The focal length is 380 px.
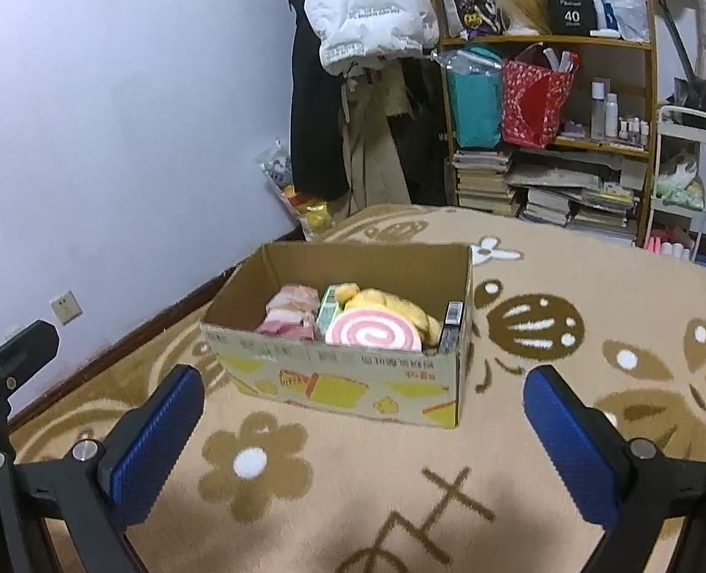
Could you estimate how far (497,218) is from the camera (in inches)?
25.11

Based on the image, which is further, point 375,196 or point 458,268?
point 375,196

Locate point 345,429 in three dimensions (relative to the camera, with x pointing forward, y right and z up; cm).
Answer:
(35.0, -0.8, -13.8)

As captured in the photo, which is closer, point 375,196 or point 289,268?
point 289,268

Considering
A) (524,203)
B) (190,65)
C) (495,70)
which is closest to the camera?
(495,70)

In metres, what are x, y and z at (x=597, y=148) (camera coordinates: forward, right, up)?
(0.895, 0.715, 0.393)

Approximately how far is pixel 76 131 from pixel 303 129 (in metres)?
0.74

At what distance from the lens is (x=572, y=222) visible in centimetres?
110.1

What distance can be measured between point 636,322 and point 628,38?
88.1 centimetres

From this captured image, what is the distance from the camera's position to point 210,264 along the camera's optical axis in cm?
133.1

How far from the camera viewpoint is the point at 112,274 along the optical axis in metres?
1.06

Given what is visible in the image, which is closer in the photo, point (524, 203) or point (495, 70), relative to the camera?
point (495, 70)

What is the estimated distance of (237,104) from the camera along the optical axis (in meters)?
1.19

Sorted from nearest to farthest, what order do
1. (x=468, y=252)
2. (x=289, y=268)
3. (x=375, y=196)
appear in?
1. (x=468, y=252)
2. (x=289, y=268)
3. (x=375, y=196)

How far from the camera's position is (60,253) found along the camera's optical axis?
911mm

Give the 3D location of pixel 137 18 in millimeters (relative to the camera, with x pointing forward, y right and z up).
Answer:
(829, -688, 818)

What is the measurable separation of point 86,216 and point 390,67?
1.09 metres

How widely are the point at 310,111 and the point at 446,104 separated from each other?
0.45 m

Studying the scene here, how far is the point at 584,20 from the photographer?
0.72m

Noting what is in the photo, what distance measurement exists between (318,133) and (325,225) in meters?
0.35

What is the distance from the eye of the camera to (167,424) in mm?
84

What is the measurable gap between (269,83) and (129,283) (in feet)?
2.86

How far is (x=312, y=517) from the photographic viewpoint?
0.28 m
